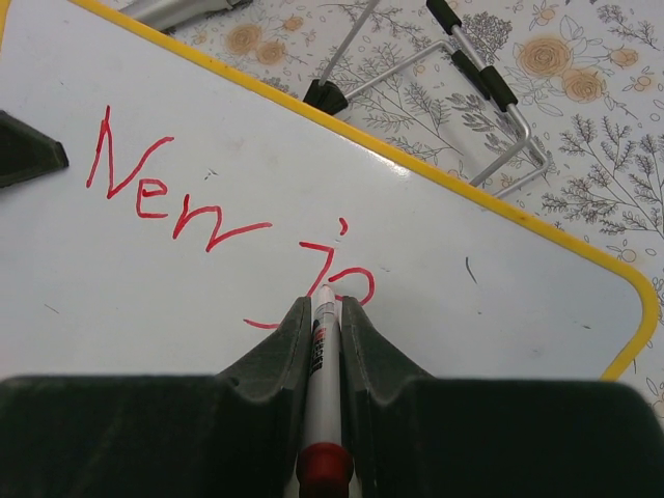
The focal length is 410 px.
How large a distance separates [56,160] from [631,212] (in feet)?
1.206

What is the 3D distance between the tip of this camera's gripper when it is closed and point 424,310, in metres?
0.060

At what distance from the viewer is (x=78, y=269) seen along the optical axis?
23.2 centimetres

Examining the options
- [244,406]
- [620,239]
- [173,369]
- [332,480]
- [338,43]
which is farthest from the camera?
[338,43]

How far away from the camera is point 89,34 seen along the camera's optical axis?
19.9cm

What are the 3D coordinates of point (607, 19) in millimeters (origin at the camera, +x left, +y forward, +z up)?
(-226, 331, 193)

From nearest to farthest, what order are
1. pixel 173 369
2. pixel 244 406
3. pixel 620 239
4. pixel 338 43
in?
1. pixel 244 406
2. pixel 173 369
3. pixel 620 239
4. pixel 338 43

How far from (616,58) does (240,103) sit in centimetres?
31.1

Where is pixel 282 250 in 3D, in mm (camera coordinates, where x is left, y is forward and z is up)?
(24, 202, 2)

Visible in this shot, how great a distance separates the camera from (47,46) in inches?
8.09

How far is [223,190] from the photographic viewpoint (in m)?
0.202

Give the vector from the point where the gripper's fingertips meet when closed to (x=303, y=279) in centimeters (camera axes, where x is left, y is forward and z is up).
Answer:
(1.3, 5.3, 0.6)

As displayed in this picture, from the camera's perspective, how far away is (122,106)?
0.205 m

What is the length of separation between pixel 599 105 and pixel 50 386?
0.384m

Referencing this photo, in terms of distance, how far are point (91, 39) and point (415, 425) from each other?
239mm

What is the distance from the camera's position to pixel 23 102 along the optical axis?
0.711 feet

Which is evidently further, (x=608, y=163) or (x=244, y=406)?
(x=608, y=163)

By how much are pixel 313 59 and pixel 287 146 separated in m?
0.245

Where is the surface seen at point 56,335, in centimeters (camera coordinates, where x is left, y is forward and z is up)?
(16.7, 24.4, -5.0)

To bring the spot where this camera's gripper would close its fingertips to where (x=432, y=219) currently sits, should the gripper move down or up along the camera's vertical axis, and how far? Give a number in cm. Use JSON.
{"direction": "up", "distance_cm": 3.4}

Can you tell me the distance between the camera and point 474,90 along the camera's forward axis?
342mm

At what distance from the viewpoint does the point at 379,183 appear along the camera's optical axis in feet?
0.603

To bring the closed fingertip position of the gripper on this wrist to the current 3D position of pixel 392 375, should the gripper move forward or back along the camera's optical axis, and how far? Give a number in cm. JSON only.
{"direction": "back", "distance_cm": 6.8}

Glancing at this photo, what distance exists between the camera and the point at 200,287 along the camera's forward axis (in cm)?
21.6

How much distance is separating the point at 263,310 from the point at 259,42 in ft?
1.058

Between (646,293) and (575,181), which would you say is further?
(575,181)

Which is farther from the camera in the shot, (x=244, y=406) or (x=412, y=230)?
(x=412, y=230)
